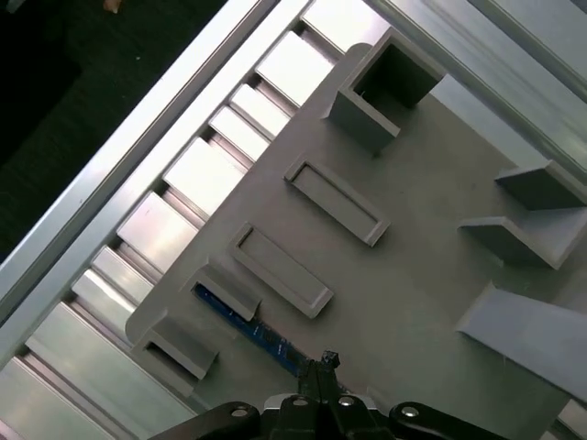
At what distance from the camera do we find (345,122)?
185 millimetres

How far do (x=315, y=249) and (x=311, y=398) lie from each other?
0.087 meters

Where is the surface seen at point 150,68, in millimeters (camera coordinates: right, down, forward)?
(-405, -449, 1033)

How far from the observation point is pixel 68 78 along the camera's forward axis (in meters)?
1.030

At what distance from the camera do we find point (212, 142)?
205mm

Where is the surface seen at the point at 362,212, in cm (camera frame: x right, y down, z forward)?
(3.6, -0.7, 18.7)

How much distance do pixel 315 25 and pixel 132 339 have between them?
0.201m

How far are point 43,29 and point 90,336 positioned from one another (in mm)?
1196

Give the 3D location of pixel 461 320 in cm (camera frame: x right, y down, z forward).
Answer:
(9.3, 5.2, 19.7)

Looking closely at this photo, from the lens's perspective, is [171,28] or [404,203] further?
[171,28]

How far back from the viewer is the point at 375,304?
19.6 cm

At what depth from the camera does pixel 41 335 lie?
0.654 ft

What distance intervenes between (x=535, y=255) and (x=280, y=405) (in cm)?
13.0

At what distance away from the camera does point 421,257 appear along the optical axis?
0.646 ft

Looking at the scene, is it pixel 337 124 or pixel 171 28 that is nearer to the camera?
pixel 337 124

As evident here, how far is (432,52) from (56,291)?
251 mm

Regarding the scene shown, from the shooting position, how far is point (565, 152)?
20.7cm

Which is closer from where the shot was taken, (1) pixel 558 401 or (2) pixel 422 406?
(2) pixel 422 406

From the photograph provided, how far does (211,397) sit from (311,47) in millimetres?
203

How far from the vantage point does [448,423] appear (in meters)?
0.100

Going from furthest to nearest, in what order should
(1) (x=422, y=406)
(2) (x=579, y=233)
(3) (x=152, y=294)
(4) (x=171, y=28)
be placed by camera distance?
(4) (x=171, y=28) > (3) (x=152, y=294) > (2) (x=579, y=233) > (1) (x=422, y=406)

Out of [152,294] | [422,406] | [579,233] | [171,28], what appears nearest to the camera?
[422,406]

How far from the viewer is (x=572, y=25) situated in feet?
0.678
